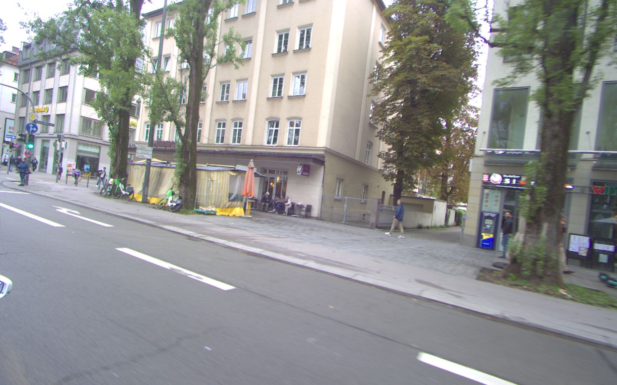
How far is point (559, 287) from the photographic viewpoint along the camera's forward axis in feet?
25.1

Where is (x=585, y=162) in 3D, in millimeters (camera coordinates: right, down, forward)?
(11198, -1516, 12885)

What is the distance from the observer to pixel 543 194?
26.1 ft

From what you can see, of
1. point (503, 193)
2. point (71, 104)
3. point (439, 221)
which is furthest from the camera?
point (71, 104)

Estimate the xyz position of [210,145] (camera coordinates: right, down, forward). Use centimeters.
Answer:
(-774, -418, 2463)

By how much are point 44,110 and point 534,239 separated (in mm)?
54291

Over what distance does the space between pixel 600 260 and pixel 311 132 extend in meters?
15.0

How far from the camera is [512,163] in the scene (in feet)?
46.4

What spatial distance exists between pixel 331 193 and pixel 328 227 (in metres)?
5.15

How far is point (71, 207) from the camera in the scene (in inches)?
492

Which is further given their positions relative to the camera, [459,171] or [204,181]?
[459,171]

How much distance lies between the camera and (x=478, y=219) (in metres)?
14.8

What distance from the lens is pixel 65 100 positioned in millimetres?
39018

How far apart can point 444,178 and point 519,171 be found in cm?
2316

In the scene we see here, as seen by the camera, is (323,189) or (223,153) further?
(223,153)

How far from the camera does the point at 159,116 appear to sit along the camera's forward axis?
15.9 metres

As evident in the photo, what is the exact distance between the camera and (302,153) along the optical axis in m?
20.1

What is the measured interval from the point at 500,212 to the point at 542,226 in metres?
6.99

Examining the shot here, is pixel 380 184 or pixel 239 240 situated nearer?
pixel 239 240

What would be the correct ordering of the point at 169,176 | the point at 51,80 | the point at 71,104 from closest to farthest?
the point at 169,176 → the point at 71,104 → the point at 51,80

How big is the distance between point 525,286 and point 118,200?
703 inches

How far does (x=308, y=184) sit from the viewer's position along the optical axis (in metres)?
19.7

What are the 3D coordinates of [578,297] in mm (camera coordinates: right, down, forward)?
(6098, 2104, 7186)
